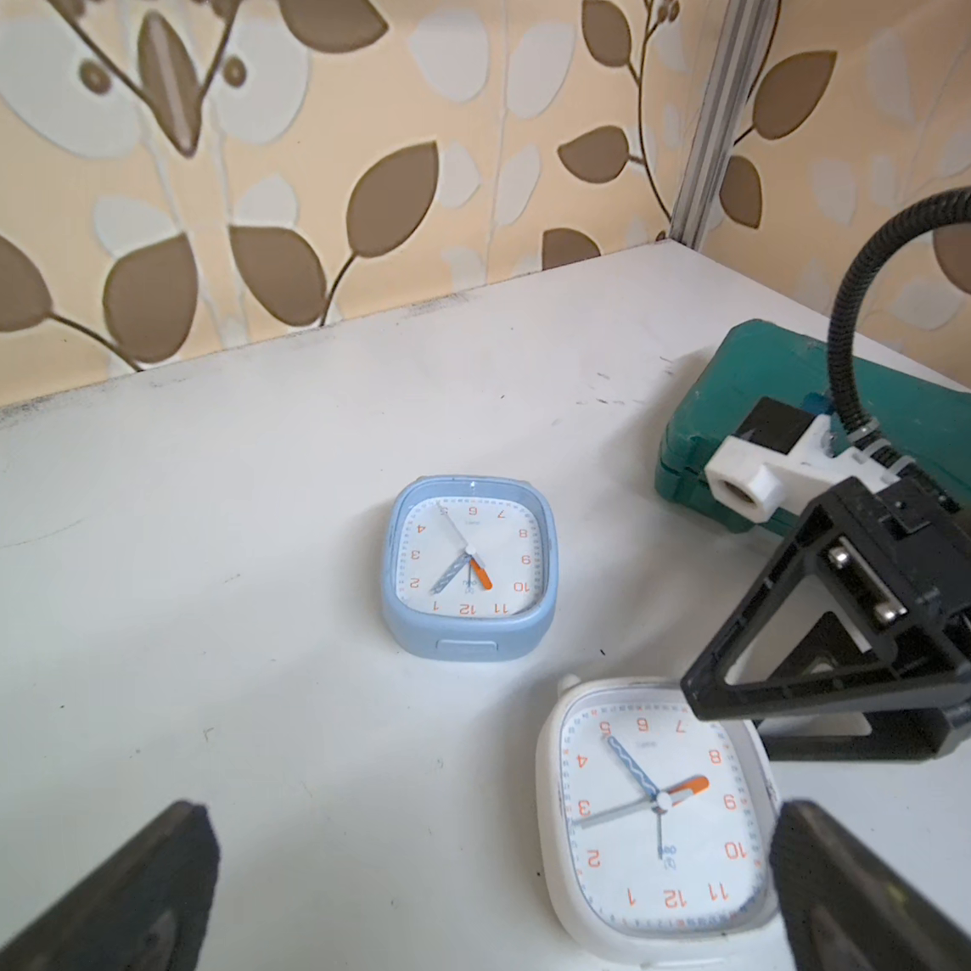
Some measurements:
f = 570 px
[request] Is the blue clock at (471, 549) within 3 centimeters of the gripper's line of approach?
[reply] no
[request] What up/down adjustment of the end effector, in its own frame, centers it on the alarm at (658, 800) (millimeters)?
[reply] down 104 millimeters
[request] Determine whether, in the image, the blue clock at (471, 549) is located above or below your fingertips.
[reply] above
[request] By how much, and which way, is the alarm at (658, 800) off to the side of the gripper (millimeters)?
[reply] right 63 millimeters
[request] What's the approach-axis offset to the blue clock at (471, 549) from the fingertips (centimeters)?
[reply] around 19.3 centimeters
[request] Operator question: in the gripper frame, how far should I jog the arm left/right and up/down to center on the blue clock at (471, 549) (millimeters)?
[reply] left 12 millimeters; down 63 millimeters
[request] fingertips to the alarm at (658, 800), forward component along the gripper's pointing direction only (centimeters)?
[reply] around 8.6 centimeters
